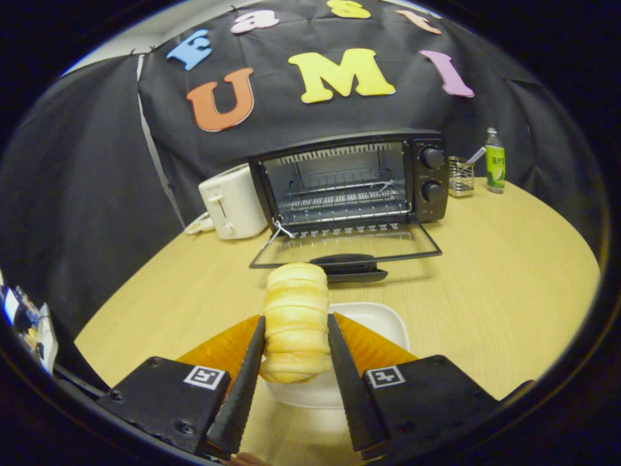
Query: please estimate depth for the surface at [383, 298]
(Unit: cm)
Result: That's 23.4 cm.
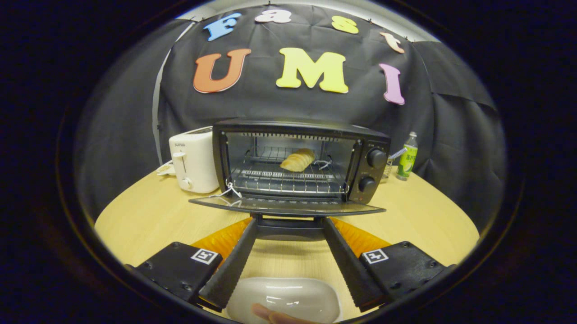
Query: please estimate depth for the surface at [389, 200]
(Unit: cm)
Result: That's 33.6 cm.
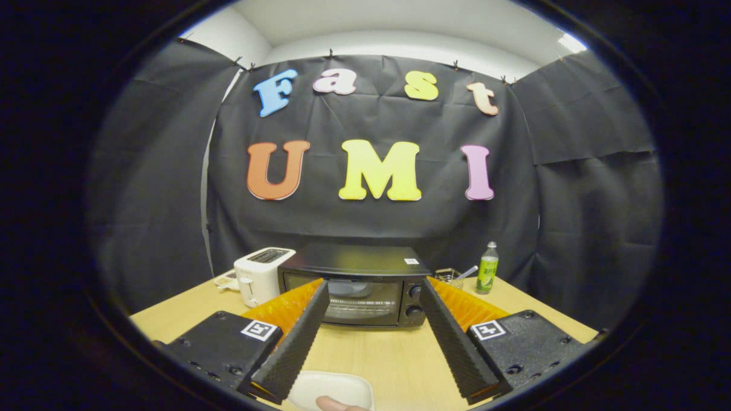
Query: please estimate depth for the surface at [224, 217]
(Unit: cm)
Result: That's 78.1 cm.
